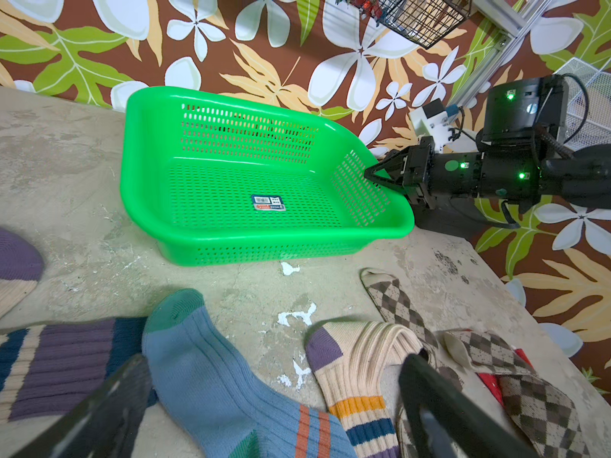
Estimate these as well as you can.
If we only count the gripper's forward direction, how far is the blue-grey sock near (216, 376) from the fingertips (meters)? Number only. 0.087
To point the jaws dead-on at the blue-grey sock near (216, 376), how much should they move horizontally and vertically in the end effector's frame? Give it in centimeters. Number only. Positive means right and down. (-5.6, 13.2)
